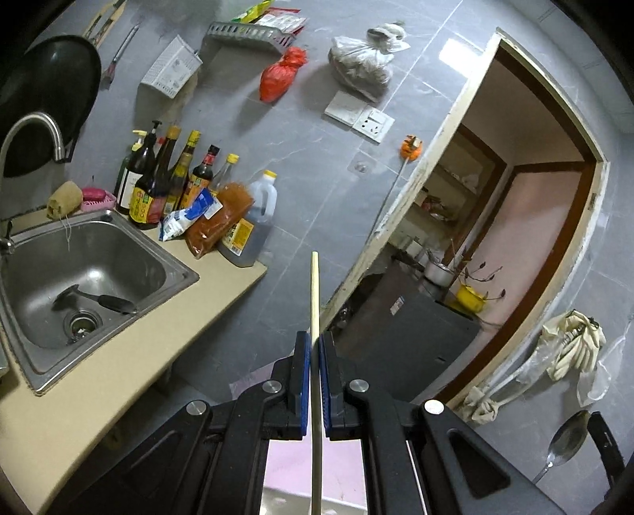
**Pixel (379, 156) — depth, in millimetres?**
Approx. 572 millimetres

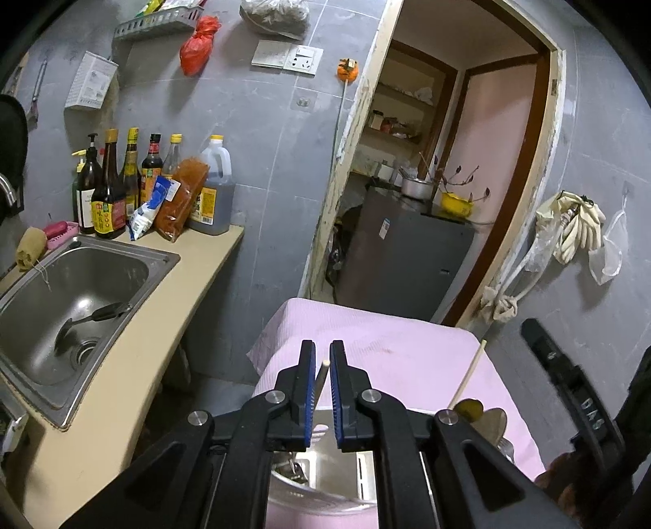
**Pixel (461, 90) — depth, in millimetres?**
Approx. 1270 millimetres

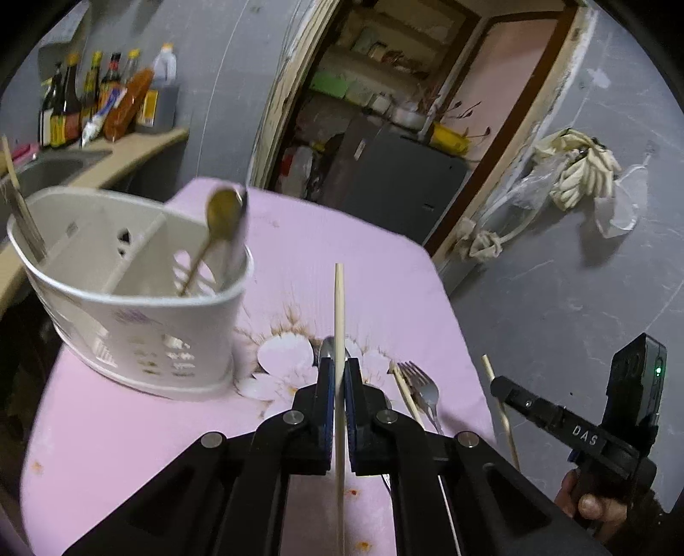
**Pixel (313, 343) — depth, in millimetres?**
Approx. 256 millimetres

